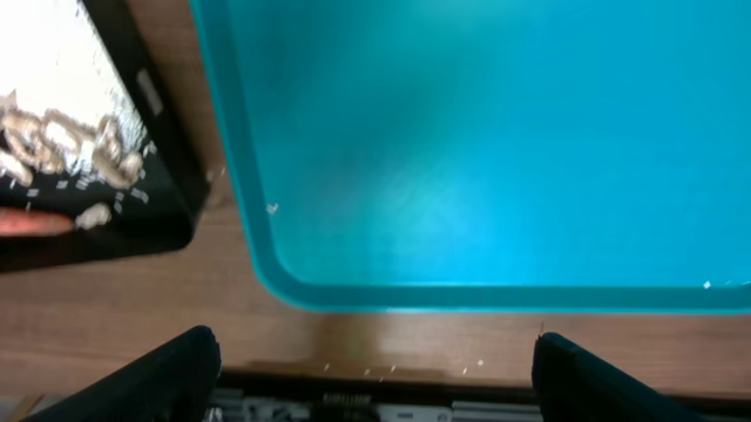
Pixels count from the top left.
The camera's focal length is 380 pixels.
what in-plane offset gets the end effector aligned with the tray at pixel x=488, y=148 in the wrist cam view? right by 7.1 centimeters, up by 0.2 centimeters
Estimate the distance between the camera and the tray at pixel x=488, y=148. 24.3 centimeters
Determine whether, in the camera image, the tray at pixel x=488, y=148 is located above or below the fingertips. above
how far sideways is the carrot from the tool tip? left by 24.0 centimeters
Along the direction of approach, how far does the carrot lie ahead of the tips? 16.3 centimeters
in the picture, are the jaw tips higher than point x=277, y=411 yes
